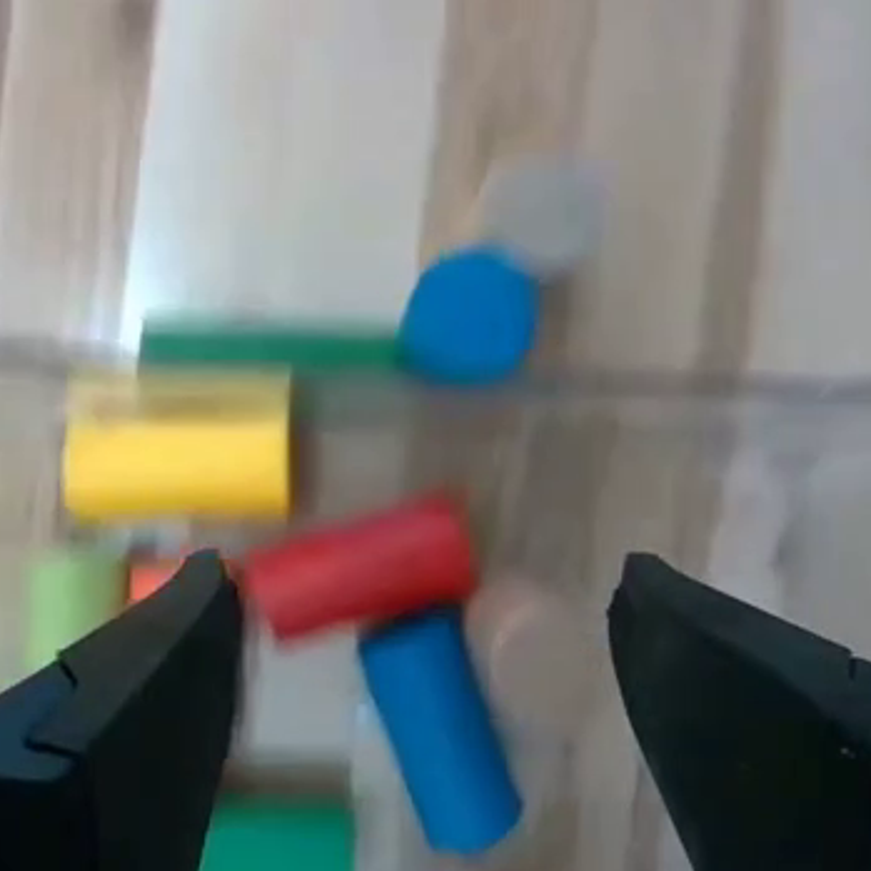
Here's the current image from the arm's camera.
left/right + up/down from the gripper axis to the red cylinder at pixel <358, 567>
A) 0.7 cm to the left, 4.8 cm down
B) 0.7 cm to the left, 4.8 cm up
A
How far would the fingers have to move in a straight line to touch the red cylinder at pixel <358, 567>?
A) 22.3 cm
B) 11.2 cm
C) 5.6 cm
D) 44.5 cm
B
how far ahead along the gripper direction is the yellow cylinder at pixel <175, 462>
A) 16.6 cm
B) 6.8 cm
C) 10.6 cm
C
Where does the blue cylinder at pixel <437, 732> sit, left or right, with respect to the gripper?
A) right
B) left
A
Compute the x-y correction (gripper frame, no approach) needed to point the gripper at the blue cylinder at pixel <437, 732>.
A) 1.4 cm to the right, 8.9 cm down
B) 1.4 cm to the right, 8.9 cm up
A
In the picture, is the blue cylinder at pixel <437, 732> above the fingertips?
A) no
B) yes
A
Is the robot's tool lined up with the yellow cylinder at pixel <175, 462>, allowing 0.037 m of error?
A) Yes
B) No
B
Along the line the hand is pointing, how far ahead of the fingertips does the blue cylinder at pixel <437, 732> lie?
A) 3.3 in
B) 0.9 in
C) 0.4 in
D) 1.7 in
A
